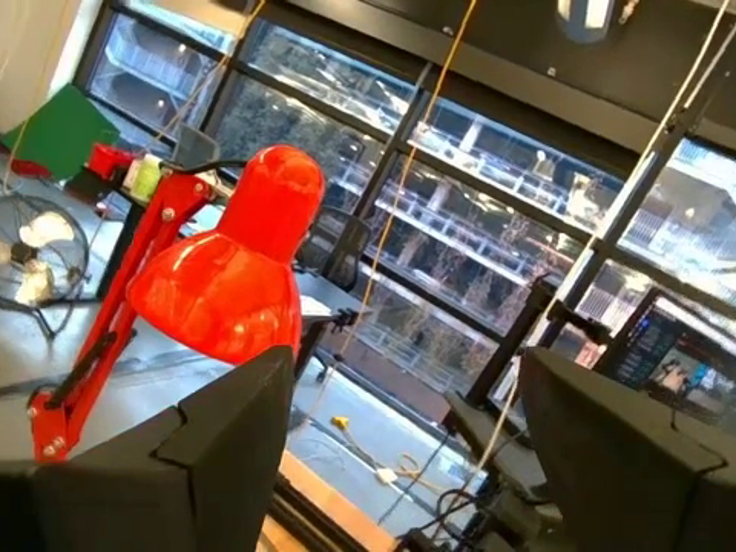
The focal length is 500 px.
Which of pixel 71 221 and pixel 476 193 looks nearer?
pixel 71 221

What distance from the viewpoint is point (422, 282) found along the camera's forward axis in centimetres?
382.7

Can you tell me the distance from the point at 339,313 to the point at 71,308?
1592 mm

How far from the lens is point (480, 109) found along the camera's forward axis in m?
3.653

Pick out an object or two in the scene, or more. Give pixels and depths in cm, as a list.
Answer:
- lamp (233, 284): 30.5 cm

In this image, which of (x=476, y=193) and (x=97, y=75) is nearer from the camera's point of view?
(x=476, y=193)

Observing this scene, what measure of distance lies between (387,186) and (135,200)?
6.543 feet

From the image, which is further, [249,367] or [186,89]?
[186,89]

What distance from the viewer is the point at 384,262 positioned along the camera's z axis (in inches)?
154.64

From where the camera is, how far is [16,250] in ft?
7.562

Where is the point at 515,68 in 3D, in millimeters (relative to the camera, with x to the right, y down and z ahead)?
(1026, -1442, 3466)

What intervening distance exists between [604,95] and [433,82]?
3.946ft

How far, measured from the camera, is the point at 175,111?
4.669 m

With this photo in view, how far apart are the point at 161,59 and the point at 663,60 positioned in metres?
4.216

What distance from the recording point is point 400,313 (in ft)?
12.693

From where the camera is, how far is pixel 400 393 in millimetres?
3779

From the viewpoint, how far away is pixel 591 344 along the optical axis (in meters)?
1.344

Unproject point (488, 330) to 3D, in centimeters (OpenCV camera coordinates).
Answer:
(88.2, 40.1, 366.2)
